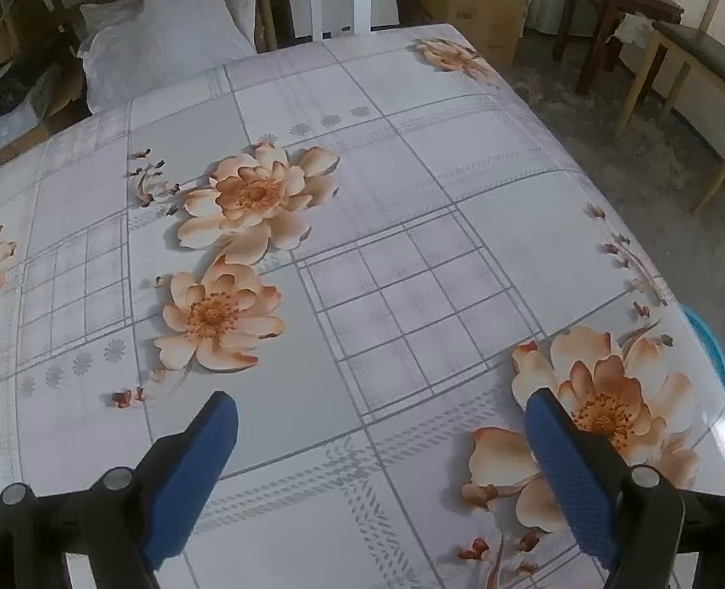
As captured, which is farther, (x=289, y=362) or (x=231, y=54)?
(x=231, y=54)

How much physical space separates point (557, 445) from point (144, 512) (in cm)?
9.3

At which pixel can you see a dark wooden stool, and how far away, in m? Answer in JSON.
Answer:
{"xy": [614, 4], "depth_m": 0.805}

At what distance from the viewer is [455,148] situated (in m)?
0.264

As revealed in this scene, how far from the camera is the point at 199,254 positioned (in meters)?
0.228

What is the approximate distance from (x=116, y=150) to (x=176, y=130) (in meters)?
0.058

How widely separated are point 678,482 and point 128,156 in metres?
0.432

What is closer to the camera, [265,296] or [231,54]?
[265,296]

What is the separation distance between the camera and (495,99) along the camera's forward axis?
299 millimetres

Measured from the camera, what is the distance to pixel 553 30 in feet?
4.208

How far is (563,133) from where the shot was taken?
3.356ft

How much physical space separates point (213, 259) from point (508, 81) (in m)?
1.288

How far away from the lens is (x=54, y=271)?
0.226 meters

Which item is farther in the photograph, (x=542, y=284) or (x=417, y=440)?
(x=542, y=284)

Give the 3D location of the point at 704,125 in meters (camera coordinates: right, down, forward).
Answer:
(1.238, -0.617, 1.002)

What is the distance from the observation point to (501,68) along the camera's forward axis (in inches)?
47.42

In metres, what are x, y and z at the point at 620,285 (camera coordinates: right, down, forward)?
(0.150, -0.005, 0.204)

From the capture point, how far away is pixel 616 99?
1.145 m
